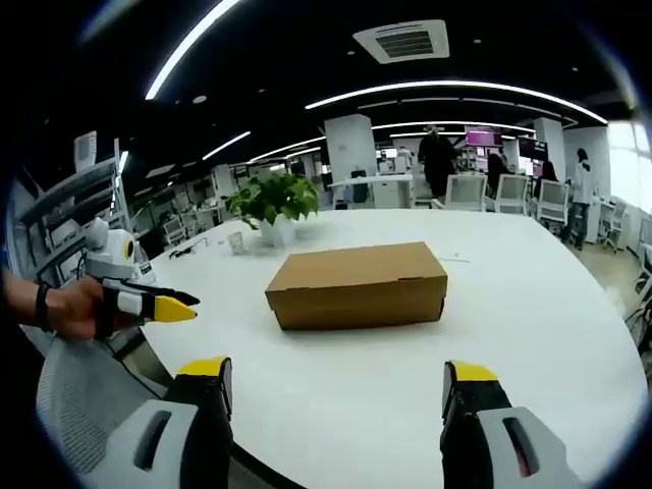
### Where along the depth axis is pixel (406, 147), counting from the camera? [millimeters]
5333 millimeters

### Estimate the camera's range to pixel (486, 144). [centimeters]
230 centimeters

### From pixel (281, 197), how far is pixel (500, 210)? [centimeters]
245 centimeters

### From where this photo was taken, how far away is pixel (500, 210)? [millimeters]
1929 millimeters

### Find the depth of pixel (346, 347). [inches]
13 inches

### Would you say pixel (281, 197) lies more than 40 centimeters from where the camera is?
yes

